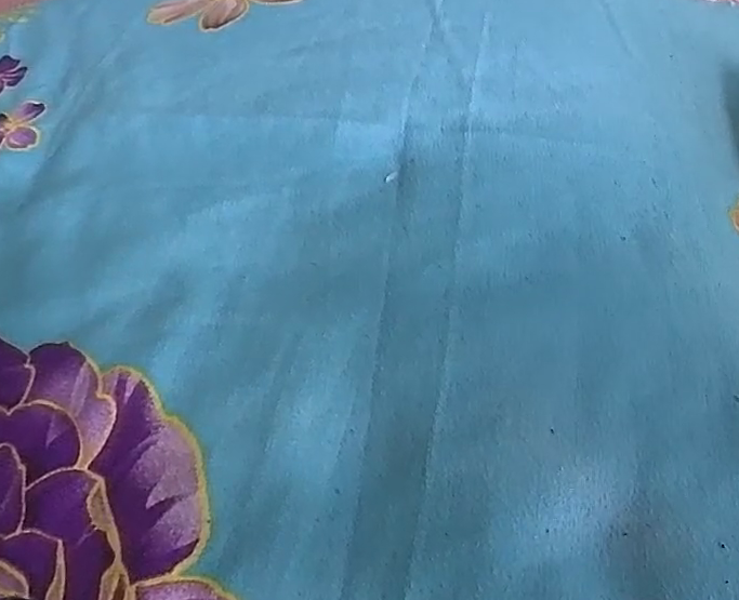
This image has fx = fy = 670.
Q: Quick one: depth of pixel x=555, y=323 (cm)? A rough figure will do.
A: 18
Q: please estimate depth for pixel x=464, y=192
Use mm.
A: 218
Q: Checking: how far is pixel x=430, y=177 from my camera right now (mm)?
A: 224
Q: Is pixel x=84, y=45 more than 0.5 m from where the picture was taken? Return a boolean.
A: false
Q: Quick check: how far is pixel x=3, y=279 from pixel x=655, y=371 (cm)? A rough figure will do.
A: 21
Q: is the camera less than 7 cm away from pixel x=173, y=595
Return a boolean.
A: false
